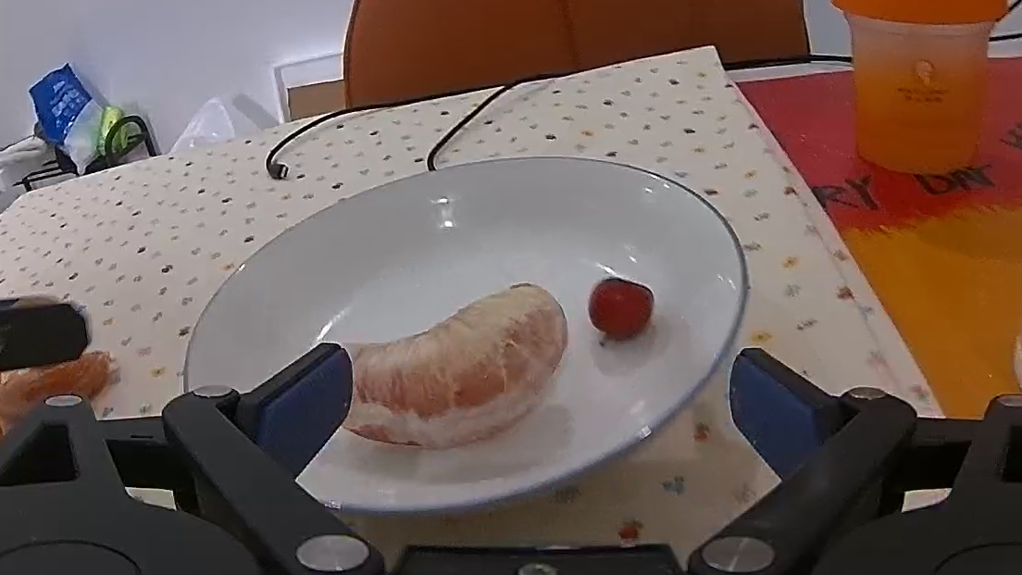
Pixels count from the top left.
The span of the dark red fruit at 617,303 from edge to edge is 2.3 centimetres.
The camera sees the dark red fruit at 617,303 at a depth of 24.5 centimetres.
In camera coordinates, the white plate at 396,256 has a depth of 31.3 centimetres.
